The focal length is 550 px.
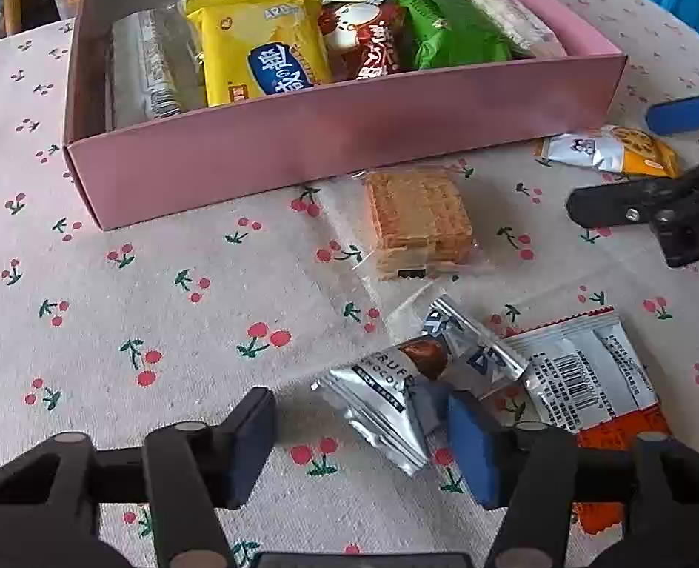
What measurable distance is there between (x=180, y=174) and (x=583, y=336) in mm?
159

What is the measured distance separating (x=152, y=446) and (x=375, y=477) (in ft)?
0.27

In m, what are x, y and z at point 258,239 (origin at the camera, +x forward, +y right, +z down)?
(0.208, -0.035, -0.017)

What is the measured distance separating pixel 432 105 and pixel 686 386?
0.15 meters

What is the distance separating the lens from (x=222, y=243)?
0.20 meters

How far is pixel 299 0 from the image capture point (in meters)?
0.23

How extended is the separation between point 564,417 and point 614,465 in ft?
0.27

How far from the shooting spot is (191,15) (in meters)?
0.23

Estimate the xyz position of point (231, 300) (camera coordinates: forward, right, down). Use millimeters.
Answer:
(190, -41, 6)

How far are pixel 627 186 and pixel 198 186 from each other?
0.572 ft

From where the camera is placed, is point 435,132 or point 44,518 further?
point 435,132

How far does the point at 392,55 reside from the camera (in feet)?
0.74

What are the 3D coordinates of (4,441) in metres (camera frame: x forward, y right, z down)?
(0.152, -0.114, 0.052)

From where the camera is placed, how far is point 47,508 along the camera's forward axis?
0.218ft

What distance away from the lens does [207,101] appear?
21.4 centimetres

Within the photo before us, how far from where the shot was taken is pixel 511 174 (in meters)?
0.25

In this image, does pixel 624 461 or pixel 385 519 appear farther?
pixel 385 519

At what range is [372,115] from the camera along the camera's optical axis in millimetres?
208

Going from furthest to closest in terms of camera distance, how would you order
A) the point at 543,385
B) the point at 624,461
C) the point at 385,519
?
the point at 543,385, the point at 385,519, the point at 624,461

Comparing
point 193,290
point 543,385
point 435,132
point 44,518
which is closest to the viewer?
point 44,518

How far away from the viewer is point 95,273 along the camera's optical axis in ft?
0.63

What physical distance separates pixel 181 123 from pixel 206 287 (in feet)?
0.19

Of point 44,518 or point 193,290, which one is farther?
point 193,290
